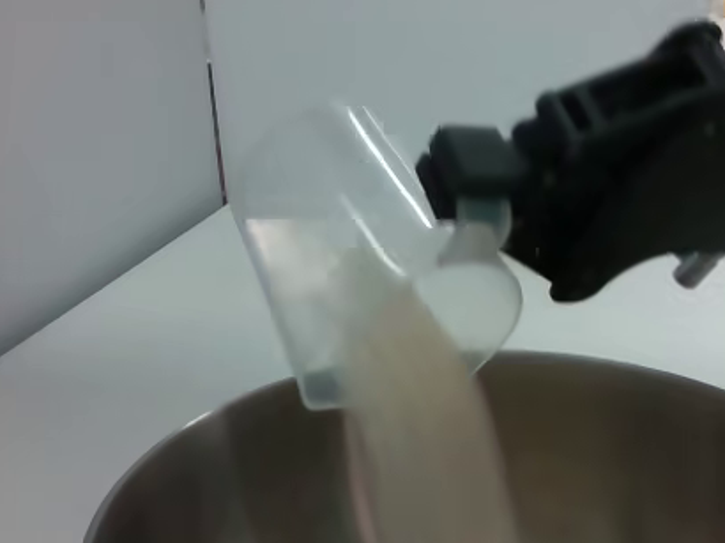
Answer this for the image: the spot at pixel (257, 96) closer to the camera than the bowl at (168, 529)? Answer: no
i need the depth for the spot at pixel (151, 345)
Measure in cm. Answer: 64.5 centimetres
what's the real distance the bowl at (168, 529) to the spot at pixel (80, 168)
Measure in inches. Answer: 17.9 inches
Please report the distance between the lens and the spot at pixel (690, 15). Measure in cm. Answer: 80.3 centimetres
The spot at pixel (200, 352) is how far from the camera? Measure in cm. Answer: 63.2 centimetres
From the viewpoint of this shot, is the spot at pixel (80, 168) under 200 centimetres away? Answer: yes
